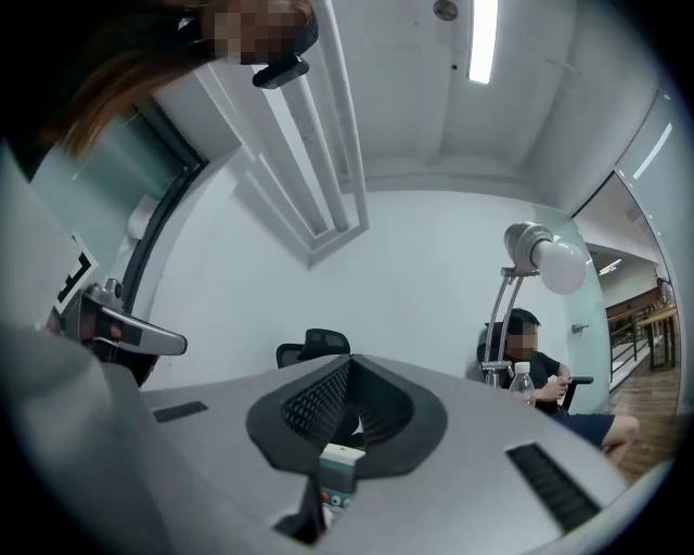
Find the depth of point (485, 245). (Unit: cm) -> Maybe 121.2 centimeters.
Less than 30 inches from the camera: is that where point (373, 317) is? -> no
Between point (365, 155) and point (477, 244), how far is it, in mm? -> About 1878 millimeters apart.
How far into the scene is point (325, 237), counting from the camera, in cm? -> I'd estimate 153.5 centimeters.
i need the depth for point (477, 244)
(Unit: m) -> The camera is 1.229 meters from point (477, 244).
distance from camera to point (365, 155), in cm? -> It's about 202.4 centimeters away.
